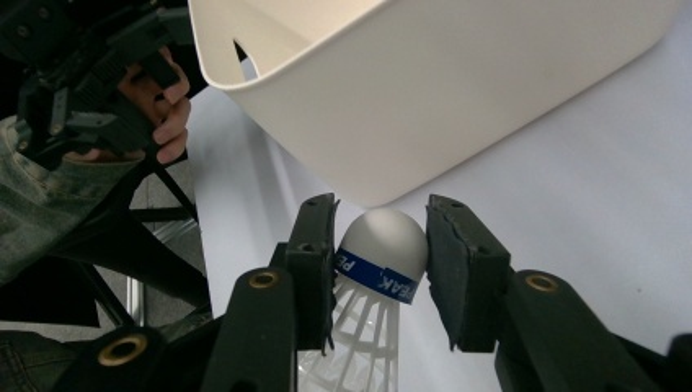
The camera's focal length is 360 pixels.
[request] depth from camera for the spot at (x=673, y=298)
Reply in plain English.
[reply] The spot at (x=673, y=298) sits about 17.1 cm away.
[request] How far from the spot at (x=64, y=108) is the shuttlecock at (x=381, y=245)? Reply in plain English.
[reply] 23.2 cm
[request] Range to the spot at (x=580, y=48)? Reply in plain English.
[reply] 18.9 cm or so.
